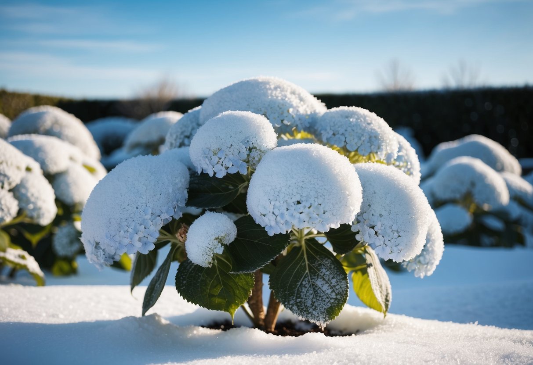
> Let's figure out how wide the green leaf at [310, 282] is.
4.3 in
> What's the depth to the green leaf at [310, 282]?
40.8 in
